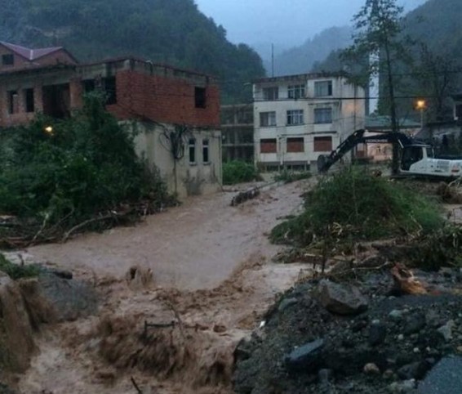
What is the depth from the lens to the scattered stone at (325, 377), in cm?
738.7
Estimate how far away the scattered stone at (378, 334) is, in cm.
748.2
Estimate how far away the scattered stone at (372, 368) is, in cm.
717.2
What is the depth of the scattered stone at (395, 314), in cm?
783.6
